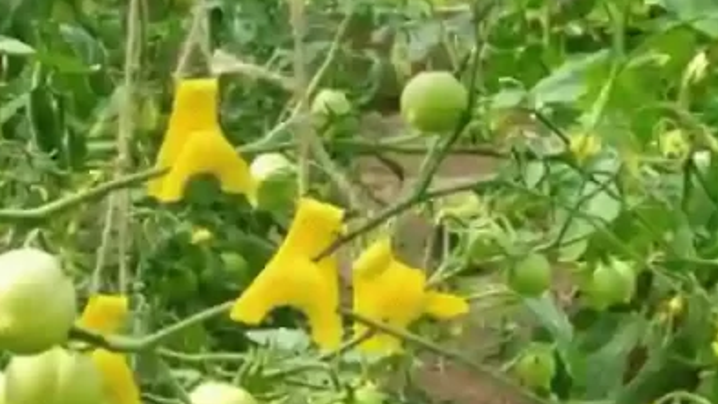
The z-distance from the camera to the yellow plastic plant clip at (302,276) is 5.1 feet.
